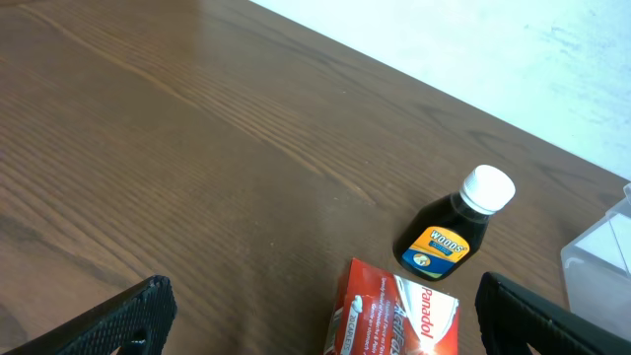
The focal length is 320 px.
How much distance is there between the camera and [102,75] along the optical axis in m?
0.358

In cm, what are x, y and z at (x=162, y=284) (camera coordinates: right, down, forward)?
(-4.4, 3.0, 9.0)

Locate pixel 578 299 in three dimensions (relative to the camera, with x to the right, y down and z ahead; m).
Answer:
(0.255, 0.119, 0.311)

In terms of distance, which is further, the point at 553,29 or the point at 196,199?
the point at 553,29

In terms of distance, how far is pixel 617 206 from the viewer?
0.979 feet

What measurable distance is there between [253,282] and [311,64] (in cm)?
37.9

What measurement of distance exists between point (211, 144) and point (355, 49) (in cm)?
39.0

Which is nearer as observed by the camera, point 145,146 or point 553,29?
point 145,146

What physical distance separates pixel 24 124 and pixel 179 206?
0.538 ft

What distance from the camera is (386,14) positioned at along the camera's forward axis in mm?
550

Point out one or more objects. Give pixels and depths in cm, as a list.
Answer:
- red Panadol box [400,316]: 21.5 cm
- white cap [488,188]: 21.3 cm

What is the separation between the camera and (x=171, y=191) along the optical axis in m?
0.276

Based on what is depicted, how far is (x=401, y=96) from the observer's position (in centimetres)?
52.0

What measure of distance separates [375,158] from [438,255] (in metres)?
0.157

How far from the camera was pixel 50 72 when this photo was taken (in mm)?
339

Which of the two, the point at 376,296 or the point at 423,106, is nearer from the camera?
the point at 376,296

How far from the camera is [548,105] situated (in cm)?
52.3

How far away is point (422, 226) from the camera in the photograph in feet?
0.835
